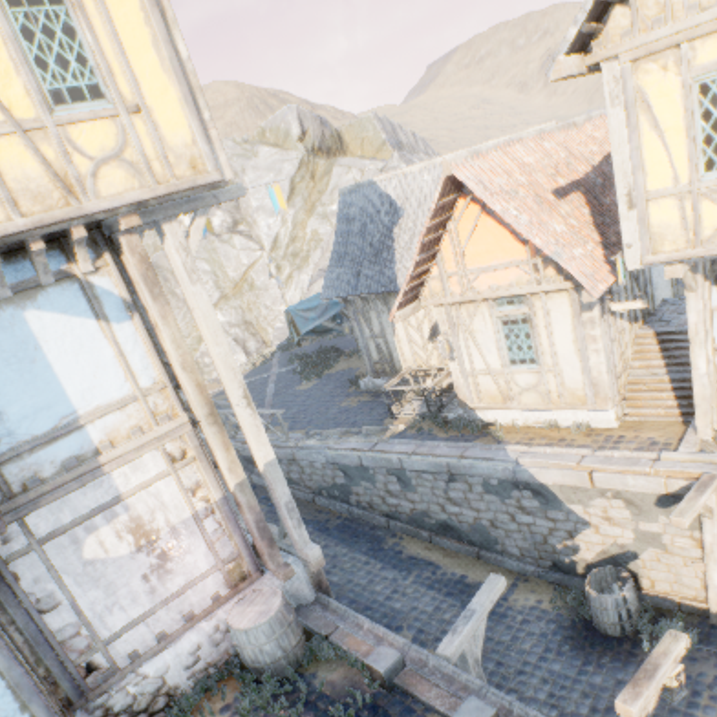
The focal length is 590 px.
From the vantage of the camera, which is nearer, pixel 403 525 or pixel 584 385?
pixel 584 385

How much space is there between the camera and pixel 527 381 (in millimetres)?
13884

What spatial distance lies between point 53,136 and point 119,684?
728cm

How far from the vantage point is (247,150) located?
144 feet

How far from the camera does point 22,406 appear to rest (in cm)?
773

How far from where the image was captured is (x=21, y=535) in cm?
767

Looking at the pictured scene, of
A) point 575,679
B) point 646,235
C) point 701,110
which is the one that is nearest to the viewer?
point 701,110

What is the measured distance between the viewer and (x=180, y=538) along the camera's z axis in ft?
29.3

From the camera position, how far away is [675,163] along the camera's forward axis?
8.69 m

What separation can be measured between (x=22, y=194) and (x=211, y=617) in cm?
638

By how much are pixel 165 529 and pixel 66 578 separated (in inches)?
55.8

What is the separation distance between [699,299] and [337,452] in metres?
9.71

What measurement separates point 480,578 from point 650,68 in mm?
10838

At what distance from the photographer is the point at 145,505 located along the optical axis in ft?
28.3

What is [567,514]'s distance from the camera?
12.2 m

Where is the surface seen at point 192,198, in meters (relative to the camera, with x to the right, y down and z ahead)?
(-2.31, -2.20, 8.93)

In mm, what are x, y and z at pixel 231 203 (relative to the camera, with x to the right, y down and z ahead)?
(-8580, -10318, 43135)

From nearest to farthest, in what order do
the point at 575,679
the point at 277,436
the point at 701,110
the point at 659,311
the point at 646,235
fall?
the point at 701,110 < the point at 646,235 < the point at 575,679 < the point at 659,311 < the point at 277,436

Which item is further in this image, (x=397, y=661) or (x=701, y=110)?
(x=701, y=110)

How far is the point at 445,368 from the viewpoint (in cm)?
1832

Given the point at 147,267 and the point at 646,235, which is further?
the point at 646,235

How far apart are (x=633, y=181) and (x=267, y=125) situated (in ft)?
129

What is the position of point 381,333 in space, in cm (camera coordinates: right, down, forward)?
(82, -70, 1950)
